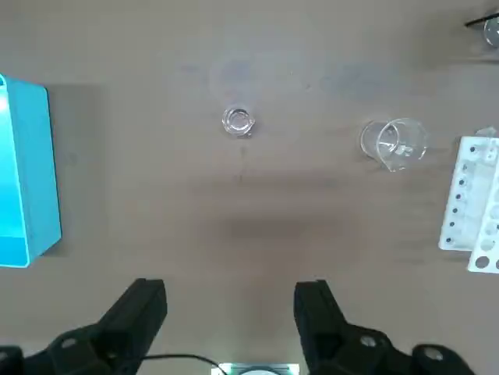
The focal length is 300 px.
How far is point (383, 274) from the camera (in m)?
0.615
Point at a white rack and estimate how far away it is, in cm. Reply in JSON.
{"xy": [471, 215], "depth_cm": 55.1}
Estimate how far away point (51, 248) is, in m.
0.628
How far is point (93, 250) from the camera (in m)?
0.626
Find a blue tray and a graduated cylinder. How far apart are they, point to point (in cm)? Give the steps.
Blue tray: pixel (29, 178), depth ≈ 52.4 cm
Graduated cylinder: pixel (394, 144), depth ≈ 55.1 cm
Offset in the image plane ≈ 65.4 cm
Depth offset = 55.1 − 52.4 = 2.7 cm
Straight-line distance = √(offset in the image plane² + depth offset²) = √(65.4² + 2.7²) = 65.5 cm
